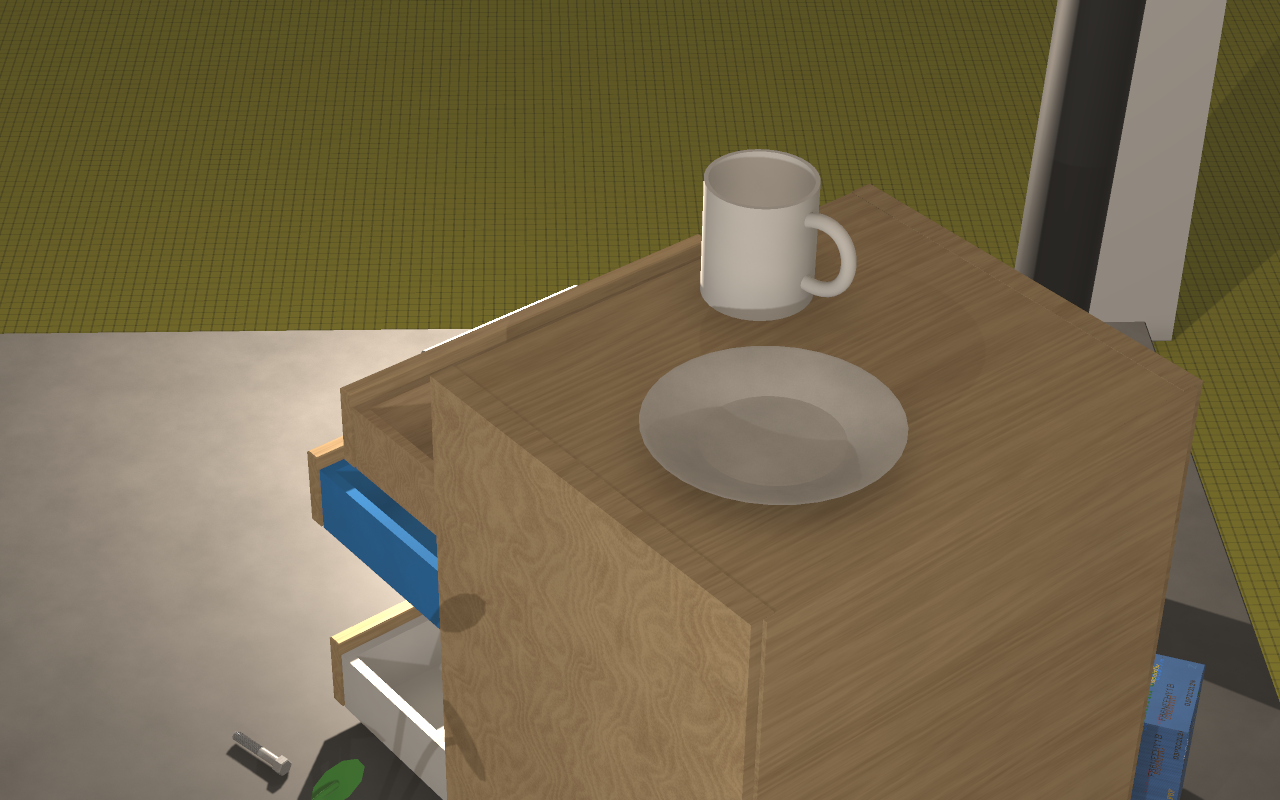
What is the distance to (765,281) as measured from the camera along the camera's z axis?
1.663 m

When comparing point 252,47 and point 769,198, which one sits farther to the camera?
point 252,47

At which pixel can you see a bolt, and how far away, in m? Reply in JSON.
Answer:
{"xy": [263, 753], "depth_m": 1.965}

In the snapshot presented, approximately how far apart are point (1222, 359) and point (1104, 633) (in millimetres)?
2030

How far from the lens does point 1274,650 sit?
3.146 metres

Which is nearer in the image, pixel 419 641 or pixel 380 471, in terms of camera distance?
pixel 380 471

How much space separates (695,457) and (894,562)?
0.139m

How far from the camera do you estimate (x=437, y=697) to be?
6.567 feet

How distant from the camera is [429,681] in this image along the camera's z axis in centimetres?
201.6

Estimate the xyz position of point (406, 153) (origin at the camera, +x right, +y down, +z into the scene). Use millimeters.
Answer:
(-367, -388, 4080)

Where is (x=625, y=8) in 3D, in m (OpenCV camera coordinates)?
(-0.025, -0.678, 4.491)

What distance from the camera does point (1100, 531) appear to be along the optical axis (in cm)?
163.0

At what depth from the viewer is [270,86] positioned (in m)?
4.248

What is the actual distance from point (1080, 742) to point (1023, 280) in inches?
12.36

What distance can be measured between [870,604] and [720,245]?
0.283m

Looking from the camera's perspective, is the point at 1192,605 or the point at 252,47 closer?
the point at 1192,605

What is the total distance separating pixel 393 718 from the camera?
1932 mm

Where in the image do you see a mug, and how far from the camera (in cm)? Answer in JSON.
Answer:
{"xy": [768, 240], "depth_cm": 164.5}

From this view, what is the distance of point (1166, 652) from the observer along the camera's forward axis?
208.8 centimetres
